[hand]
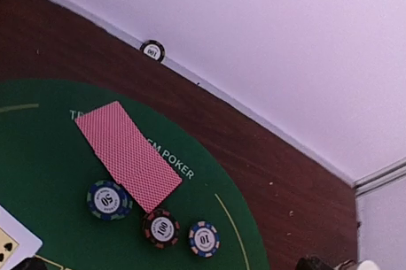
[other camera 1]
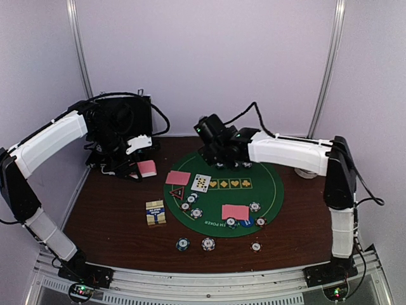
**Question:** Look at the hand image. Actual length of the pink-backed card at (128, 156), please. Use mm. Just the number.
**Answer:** 129

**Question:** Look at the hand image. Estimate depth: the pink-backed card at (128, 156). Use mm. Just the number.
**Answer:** 332

